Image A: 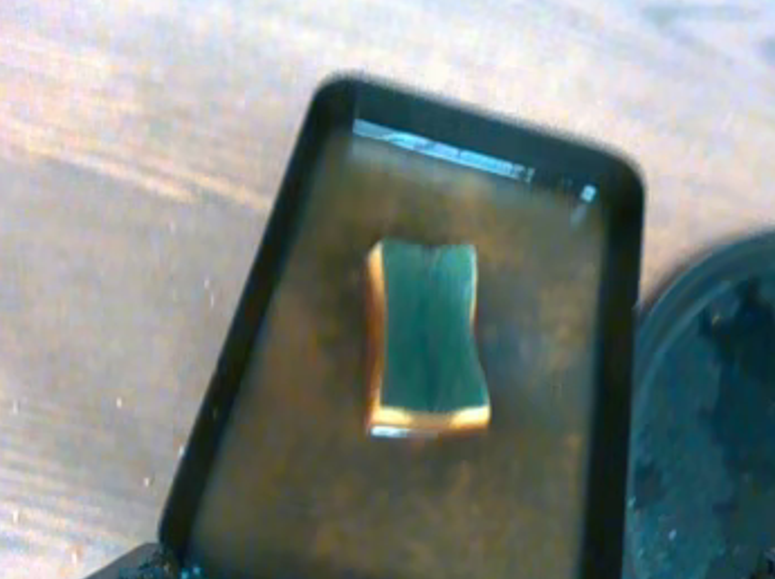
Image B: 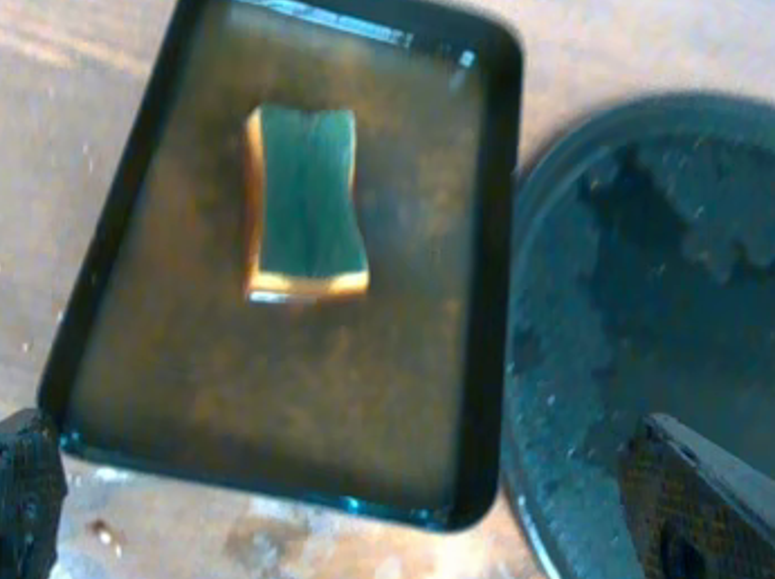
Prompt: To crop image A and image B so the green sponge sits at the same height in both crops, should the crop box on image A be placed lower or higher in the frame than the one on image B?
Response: lower

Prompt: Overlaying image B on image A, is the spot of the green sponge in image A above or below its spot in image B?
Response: below

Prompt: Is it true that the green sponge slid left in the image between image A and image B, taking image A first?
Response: yes

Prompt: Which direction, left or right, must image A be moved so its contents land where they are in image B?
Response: left

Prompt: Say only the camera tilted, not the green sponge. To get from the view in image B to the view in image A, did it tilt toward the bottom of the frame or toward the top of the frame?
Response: toward the top of the frame

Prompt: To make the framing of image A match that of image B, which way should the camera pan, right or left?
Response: right

